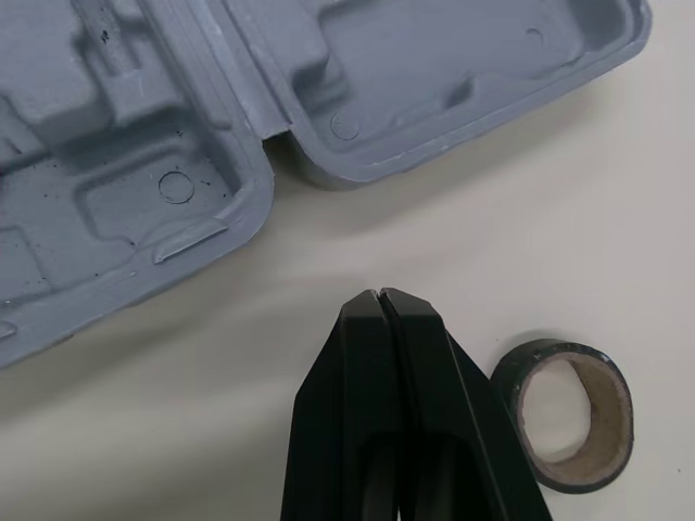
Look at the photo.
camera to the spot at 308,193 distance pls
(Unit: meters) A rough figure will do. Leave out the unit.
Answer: 0.12
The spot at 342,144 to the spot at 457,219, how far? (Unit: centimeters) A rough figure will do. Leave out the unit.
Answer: 4
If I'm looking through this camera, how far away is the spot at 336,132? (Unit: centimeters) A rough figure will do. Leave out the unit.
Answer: 12
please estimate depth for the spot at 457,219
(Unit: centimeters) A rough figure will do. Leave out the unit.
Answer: 13
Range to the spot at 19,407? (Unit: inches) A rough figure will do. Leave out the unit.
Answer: 4
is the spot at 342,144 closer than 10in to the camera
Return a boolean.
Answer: true
